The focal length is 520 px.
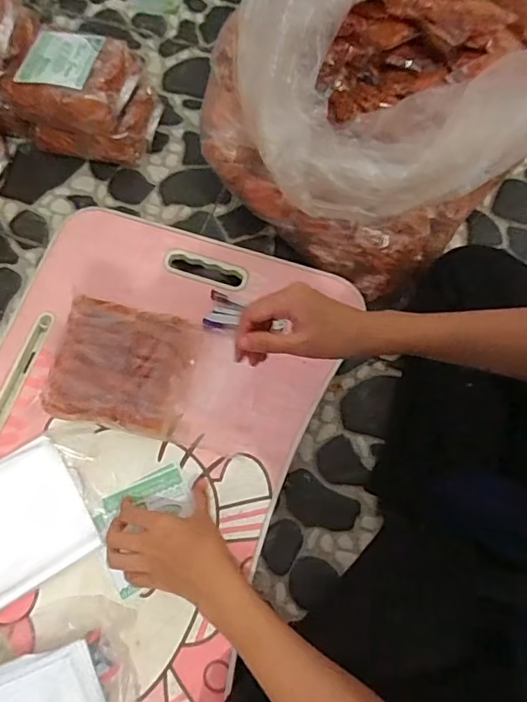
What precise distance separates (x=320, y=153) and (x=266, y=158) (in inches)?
2.12

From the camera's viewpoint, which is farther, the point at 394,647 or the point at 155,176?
the point at 155,176

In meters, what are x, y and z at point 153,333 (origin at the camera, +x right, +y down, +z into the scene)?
(-0.119, -0.017, 0.534)

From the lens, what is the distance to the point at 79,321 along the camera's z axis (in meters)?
0.538

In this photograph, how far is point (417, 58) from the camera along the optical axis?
653 mm

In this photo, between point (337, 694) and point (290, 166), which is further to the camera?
point (290, 166)

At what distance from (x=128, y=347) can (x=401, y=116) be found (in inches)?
15.13

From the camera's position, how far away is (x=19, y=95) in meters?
0.623

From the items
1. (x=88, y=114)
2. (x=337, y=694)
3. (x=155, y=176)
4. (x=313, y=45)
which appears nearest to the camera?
(x=337, y=694)

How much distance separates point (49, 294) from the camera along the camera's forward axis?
0.605m

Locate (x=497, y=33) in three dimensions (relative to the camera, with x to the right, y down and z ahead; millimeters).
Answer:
(254, -354, 623)

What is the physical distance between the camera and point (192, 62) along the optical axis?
77.7cm

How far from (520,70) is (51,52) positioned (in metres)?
0.537

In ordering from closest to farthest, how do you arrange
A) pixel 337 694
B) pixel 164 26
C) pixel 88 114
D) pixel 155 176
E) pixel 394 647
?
pixel 337 694 < pixel 394 647 < pixel 88 114 < pixel 155 176 < pixel 164 26

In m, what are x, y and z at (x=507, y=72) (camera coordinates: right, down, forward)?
(0.241, -0.281, 0.565)

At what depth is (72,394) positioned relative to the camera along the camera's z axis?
51.4cm

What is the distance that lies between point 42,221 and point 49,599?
0.472m

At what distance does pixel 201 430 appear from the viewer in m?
0.556

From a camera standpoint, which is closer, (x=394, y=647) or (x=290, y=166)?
(x=394, y=647)

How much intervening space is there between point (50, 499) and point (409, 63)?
0.653 m

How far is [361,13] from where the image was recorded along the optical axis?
612 millimetres

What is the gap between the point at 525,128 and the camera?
1.793ft

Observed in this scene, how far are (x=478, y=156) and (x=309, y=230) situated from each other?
17.9cm
